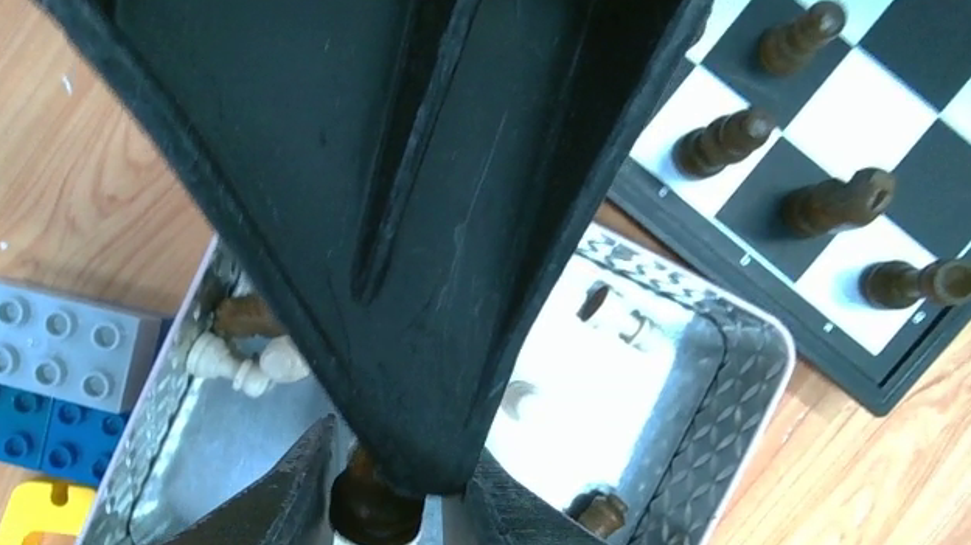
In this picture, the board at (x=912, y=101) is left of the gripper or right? right
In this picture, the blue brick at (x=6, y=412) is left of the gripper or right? left
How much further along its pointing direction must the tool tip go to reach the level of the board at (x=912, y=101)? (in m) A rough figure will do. ~0.12 m
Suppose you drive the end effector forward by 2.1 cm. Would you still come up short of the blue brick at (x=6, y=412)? yes
